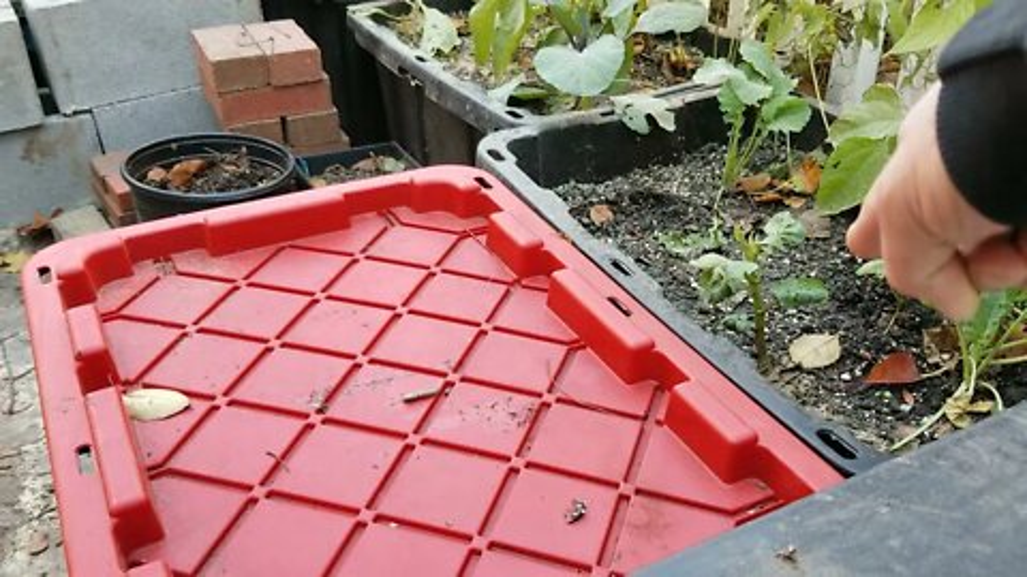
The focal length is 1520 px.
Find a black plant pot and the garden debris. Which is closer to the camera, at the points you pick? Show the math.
Black plant pot: pixel (202, 150), depth: about 234.5 cm
Garden debris: pixel (155, 404), depth: about 159.6 cm
Depths: 159.6 < 234.5
Closer to the camera: garden debris
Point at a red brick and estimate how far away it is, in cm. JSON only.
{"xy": [270, 101], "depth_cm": 243.6}
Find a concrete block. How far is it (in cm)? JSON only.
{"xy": [155, 118], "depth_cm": 256.7}
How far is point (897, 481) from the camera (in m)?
1.312
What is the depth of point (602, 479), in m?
1.537
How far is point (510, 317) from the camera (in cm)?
172.4
